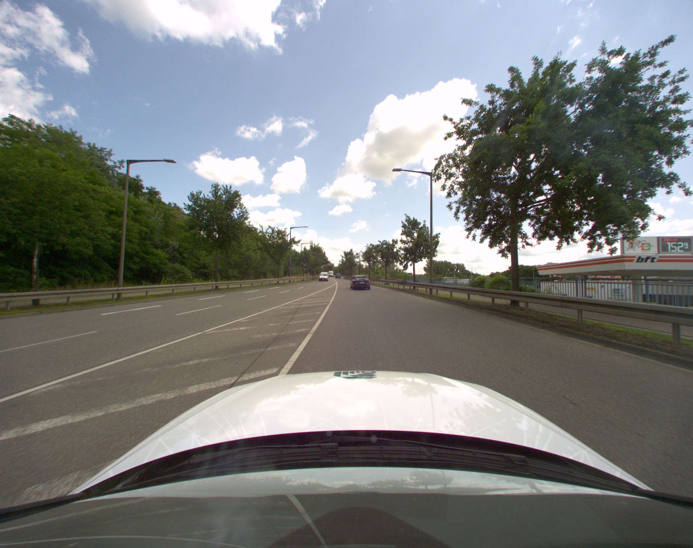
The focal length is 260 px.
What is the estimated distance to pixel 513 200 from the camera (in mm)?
10234

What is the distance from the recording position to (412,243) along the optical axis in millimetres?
22383

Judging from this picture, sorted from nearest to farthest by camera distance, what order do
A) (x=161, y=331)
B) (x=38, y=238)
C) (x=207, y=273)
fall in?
(x=161, y=331), (x=38, y=238), (x=207, y=273)

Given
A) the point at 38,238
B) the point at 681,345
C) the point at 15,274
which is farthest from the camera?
the point at 15,274

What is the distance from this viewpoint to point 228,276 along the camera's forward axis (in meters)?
35.3

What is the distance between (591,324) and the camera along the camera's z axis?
6764 millimetres

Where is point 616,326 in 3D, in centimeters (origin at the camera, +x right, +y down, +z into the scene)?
(683, 137, 669)

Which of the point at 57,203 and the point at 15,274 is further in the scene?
the point at 15,274

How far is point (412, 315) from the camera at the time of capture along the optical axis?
973 cm

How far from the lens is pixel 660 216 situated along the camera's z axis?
27.0ft

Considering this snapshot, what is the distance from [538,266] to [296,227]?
30.8 m

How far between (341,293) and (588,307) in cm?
1687

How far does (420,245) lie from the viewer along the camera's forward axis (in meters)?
22.3

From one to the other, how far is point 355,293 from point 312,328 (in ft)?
46.7

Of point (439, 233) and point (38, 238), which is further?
point (439, 233)

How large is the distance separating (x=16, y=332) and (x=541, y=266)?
31.4 metres

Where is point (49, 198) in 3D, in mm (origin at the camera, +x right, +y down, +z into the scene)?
(-14675, -3561, 12590)

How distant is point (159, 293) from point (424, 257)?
2084 centimetres

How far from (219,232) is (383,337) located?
20.7m

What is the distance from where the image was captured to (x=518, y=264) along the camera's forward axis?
10023 mm

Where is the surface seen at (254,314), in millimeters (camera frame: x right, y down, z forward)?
(-3936, 1663, 10488)

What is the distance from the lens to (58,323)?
8.96 m

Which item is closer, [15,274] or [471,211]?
[471,211]
